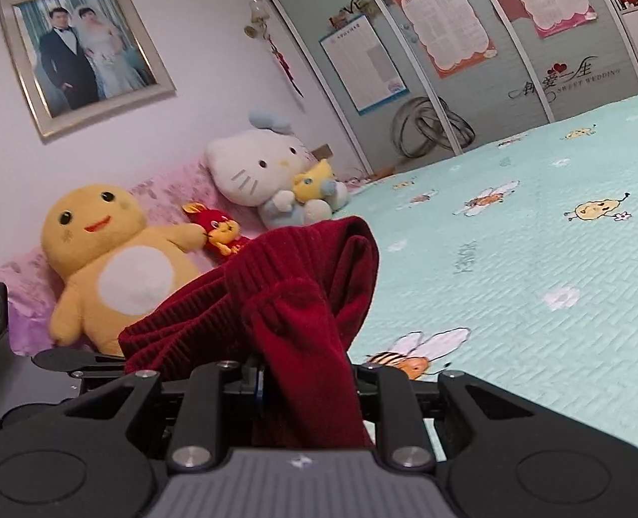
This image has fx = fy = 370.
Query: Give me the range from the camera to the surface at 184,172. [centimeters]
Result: 152.5 centimeters
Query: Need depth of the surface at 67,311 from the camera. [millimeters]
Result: 895 millimeters
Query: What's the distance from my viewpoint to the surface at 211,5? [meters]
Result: 2.018 meters
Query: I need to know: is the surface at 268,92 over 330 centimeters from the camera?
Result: no
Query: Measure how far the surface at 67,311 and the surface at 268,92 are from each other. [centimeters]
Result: 186.1 centimeters
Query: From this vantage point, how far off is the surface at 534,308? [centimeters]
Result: 42.9 centimeters
